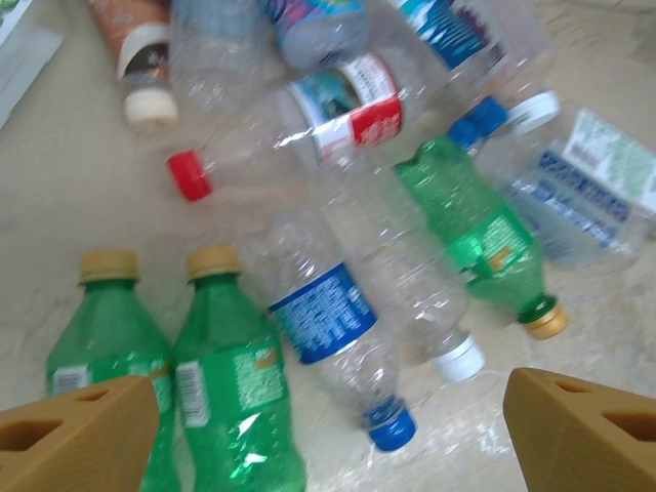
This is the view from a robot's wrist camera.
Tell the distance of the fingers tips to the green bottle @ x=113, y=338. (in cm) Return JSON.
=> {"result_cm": 15.1}
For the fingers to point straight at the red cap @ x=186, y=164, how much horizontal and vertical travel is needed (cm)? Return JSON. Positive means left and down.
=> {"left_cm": 8.8, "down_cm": -0.7}
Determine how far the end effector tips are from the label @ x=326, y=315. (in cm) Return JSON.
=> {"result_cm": 13.3}
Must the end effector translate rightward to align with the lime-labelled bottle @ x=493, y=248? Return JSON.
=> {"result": true}
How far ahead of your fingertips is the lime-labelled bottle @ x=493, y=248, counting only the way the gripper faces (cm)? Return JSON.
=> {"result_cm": 16.3}
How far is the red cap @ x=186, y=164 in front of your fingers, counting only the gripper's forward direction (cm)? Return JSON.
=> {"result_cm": 17.5}
